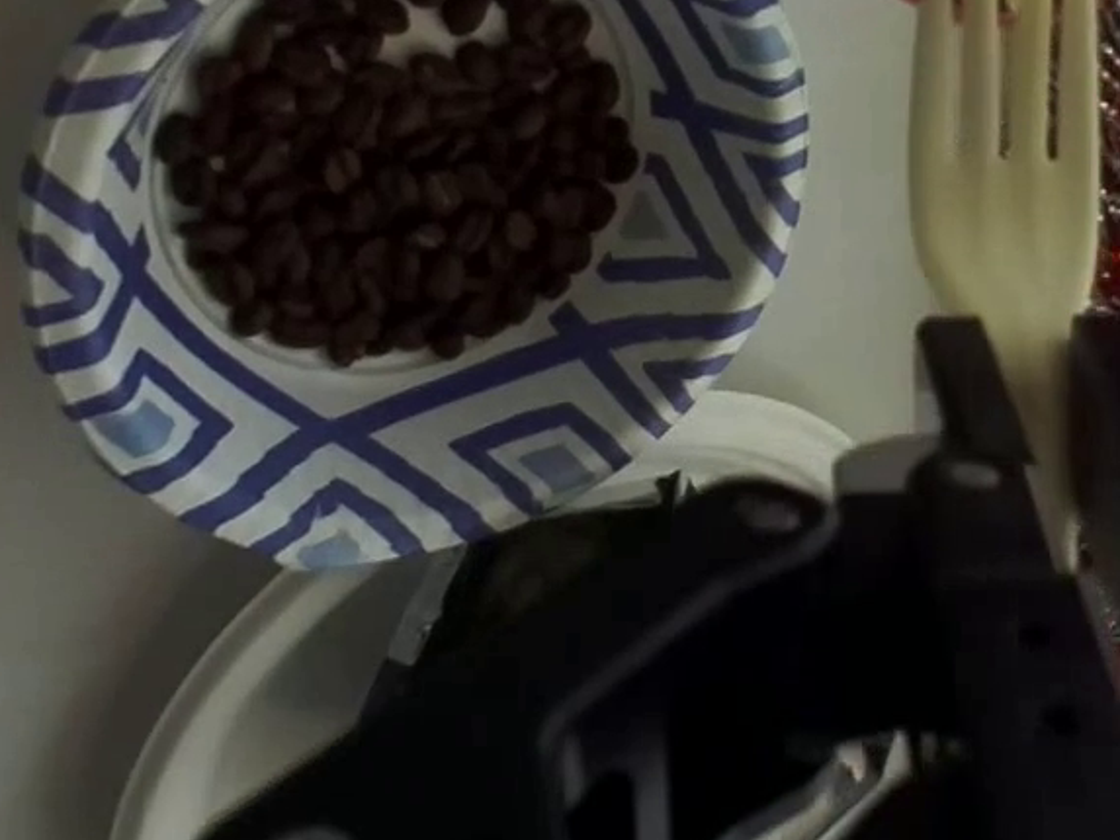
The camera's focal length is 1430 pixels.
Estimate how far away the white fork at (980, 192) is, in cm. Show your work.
True size ≈ 2.2 cm
Opposite edges: (911, 192), (1099, 192)
Apparent size = 1099 - 911 = 188 px
Depth = focal length × true size / apparent size = 1430 × 2.2 / 188 = 16.7 cm
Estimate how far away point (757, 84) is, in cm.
28.8
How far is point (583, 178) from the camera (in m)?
0.305
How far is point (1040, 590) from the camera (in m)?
0.102
